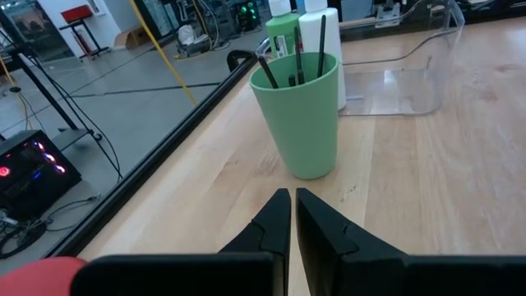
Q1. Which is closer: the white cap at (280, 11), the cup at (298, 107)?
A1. cup

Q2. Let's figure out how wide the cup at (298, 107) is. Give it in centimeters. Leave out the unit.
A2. 7.2

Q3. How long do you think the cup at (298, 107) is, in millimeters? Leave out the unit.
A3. 130

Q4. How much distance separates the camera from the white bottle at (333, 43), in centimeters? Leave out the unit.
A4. 33.0

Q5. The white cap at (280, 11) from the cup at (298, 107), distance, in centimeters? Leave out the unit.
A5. 16.7

